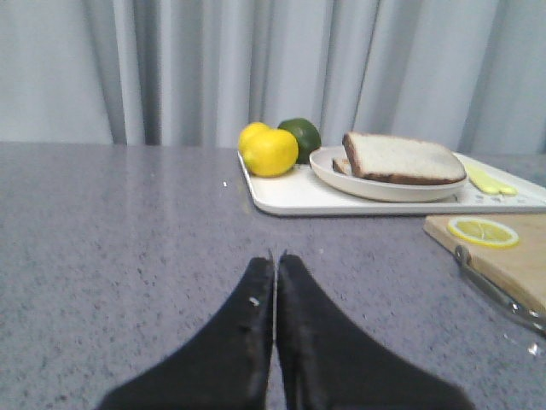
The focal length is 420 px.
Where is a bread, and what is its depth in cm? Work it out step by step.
Pixel: (386, 158)
Endpoints: (346, 154), (463, 167)
Size in the image = sqrt((463 - 346)^2 + (167 - 154)^2) = 118 px
Real size ≈ 14.1 cm
Distance = focal length * real size / size in the image = 420 * 14.1 / 118 = 50.2 cm
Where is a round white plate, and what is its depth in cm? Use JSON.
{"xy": [372, 190], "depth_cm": 46.4}
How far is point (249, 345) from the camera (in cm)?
7.4
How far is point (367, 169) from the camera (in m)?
0.473
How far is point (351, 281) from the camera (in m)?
0.319
